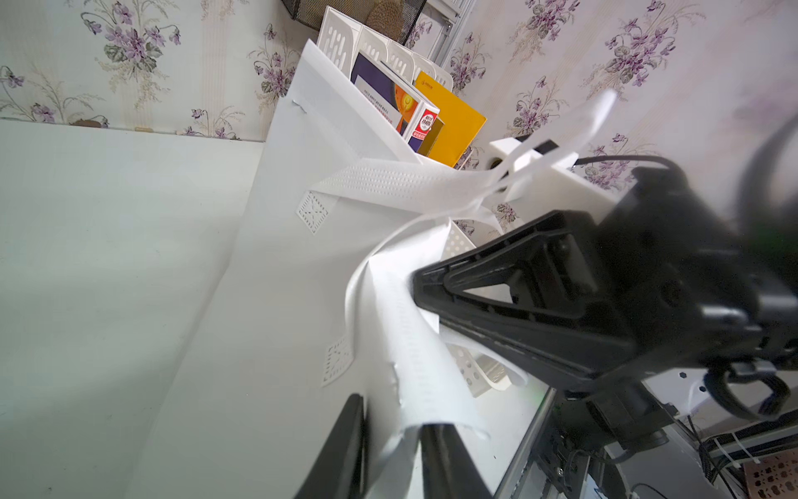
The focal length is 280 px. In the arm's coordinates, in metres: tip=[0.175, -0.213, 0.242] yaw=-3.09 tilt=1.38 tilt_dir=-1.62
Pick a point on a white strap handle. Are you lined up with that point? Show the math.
White strap handle: at (410, 345)
Spot straight below the gripper: (394, 404)
Gap right in the image ≈ -0.006 m, ignoring height (the point only appears right of the landing spot because of the viewpoint)
Gap up in the image ≈ 0.008 m
Image right, in the arm's axes = (cos(yaw), sin(yaw)) = (cos(-3.09), sin(-3.09)) = (-0.999, -0.052)
Image up, in the arm's axes = (-sin(yaw), cos(yaw)) = (0.052, -0.999)
Move = gap right × image right + gap up × image up = -0.006 × (-0.999, -0.052) + 0.008 × (0.052, -0.999) = (0.006, -0.008) m
Target = tip + move = (0.175, -0.213) + (0.006, -0.008) = (0.181, -0.221) m
Length of the move = √(0.006² + (-0.008)²) = 0.010 m
Lined up (within 0.02 m)? 0.010 < 0.02, so yes
